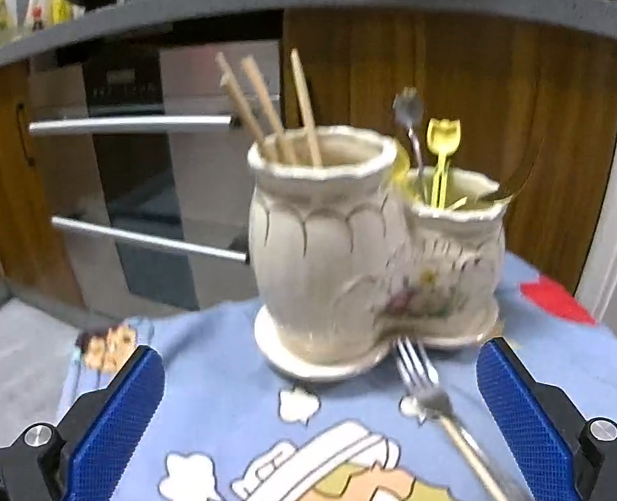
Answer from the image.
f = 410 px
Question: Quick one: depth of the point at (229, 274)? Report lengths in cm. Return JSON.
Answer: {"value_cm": 69.7}

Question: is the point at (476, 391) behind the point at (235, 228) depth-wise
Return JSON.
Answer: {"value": false}

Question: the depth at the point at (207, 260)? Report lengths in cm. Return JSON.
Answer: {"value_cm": 69.4}

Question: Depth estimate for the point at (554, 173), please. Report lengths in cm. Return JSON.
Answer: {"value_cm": 43.5}

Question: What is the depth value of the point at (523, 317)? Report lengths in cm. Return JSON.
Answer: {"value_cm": 30.8}

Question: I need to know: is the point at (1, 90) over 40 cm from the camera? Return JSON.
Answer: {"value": true}

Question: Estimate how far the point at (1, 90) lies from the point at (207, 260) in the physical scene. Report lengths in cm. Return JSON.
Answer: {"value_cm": 64.9}

